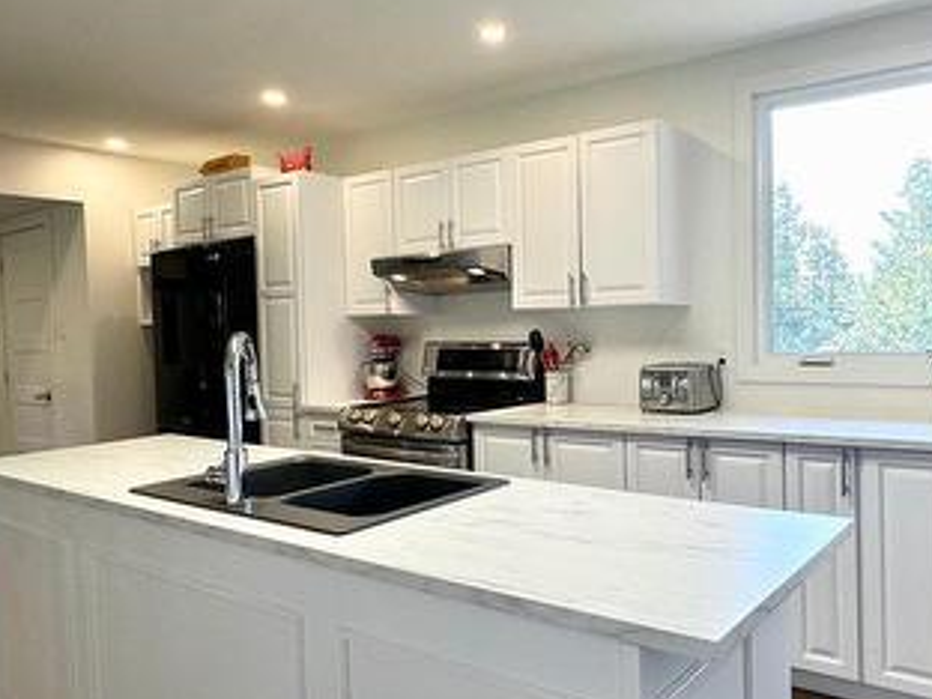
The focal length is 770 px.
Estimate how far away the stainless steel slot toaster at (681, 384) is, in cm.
328.3
